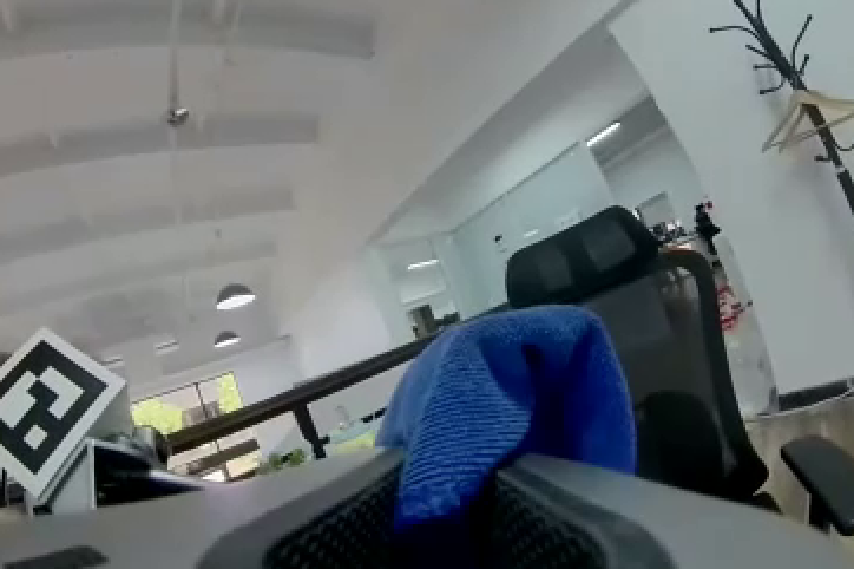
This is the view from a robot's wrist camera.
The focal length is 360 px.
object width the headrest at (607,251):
16.8 centimetres
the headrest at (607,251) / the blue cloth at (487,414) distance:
78.0 centimetres
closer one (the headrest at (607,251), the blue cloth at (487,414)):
the blue cloth
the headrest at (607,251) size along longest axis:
34.9 centimetres
